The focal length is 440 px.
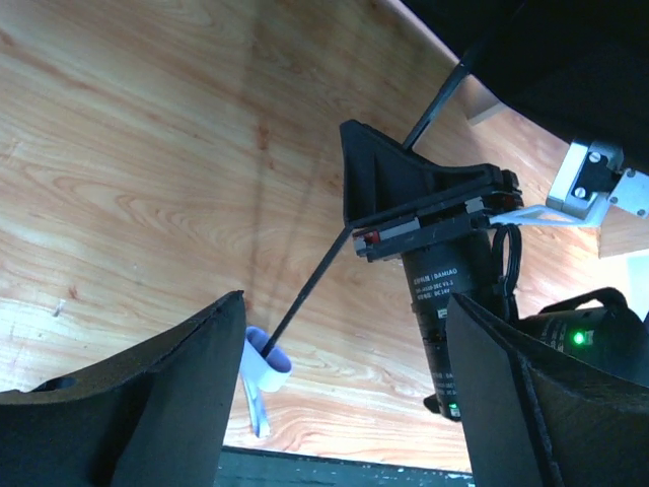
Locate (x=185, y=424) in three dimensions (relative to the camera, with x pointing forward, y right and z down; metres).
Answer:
(0.094, -0.029, 0.038)

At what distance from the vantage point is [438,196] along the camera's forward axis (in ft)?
0.81

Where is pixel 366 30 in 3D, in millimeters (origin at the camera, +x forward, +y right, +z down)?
(565, 55, -275)

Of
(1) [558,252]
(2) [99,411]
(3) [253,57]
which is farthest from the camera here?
(1) [558,252]

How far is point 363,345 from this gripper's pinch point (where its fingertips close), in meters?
0.32

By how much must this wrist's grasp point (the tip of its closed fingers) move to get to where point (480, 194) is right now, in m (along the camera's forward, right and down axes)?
(0.085, 0.078, -0.046)

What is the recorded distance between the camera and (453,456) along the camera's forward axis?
48.4 cm

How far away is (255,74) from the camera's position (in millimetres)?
456

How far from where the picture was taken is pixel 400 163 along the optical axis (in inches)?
10.85

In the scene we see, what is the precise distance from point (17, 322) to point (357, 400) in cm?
29.1

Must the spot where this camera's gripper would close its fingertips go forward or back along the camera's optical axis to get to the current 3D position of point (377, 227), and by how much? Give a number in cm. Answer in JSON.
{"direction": "forward", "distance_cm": 12.5}

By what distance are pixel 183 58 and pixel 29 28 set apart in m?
0.12

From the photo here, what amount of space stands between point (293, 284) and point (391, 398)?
162 mm

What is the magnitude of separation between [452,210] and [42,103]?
0.32 metres

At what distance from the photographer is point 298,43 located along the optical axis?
49.8 centimetres

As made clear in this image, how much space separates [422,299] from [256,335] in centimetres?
16.6

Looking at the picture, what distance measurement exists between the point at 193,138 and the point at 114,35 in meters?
0.11

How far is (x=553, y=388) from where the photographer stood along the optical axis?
0.234ft

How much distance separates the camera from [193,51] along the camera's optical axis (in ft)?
1.39

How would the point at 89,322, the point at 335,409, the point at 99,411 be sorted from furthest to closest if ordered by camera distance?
the point at 335,409 → the point at 89,322 → the point at 99,411

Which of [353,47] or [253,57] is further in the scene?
[353,47]

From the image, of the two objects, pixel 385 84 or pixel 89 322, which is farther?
pixel 385 84

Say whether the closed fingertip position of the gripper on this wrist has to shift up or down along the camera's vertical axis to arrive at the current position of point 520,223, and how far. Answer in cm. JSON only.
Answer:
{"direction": "up", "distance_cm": 3.0}

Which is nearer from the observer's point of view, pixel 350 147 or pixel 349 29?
pixel 350 147

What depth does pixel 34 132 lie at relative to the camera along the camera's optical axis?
33.7 cm

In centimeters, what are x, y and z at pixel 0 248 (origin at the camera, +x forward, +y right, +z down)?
(31.0, -22.1, 0.3)

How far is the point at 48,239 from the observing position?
32.6 centimetres
